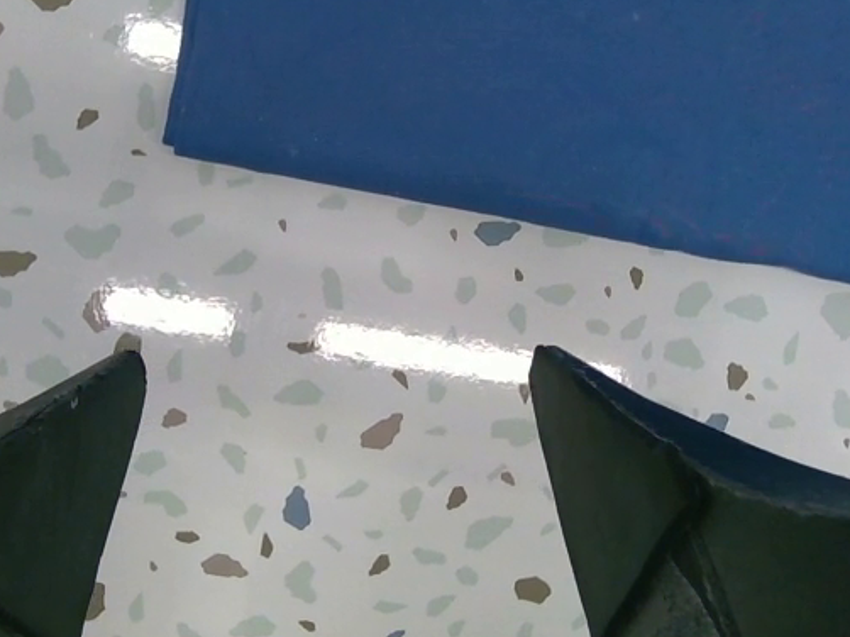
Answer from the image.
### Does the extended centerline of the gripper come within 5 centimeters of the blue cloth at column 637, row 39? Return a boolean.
false

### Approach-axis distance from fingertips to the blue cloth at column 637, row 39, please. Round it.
0.16 meters

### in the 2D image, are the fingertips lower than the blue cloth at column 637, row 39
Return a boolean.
true

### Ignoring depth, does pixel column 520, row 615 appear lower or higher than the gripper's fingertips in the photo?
lower

